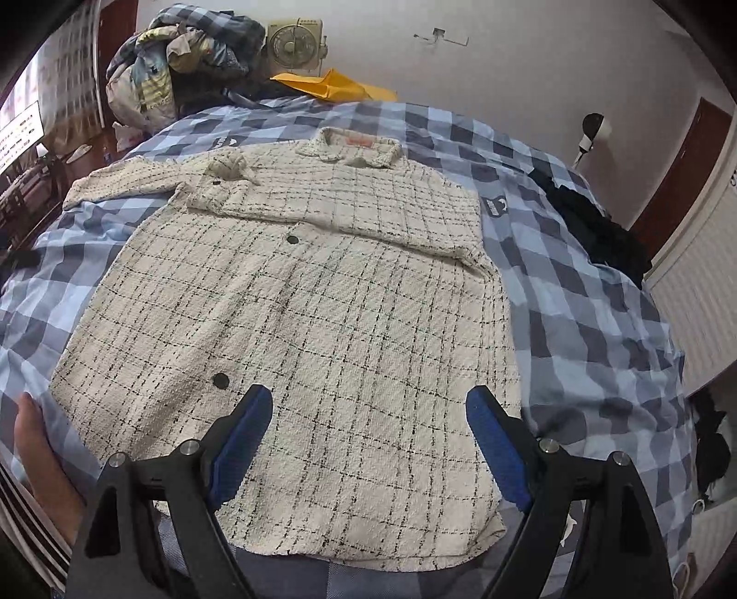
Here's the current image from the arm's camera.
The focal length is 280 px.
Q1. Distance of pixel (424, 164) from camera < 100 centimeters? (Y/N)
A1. Y

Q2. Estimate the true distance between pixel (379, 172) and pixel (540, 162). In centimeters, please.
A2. Best guess: 68.8 centimeters.

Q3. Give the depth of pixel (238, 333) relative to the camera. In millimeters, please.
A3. Maybe 259 millimeters.

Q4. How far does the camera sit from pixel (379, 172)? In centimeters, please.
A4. The camera is 49.0 centimeters from pixel (379, 172).

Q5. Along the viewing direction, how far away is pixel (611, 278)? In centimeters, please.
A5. About 46.1 centimeters.

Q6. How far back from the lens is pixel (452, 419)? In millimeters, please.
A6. It's 256 millimeters away.

